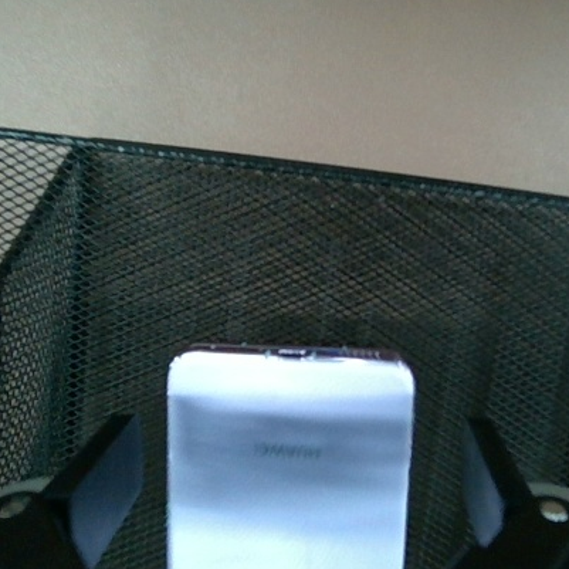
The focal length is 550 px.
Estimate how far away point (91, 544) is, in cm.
11.9
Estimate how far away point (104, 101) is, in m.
0.232
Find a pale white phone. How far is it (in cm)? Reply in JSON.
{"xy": [290, 459], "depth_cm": 16.2}
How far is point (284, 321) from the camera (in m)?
0.245
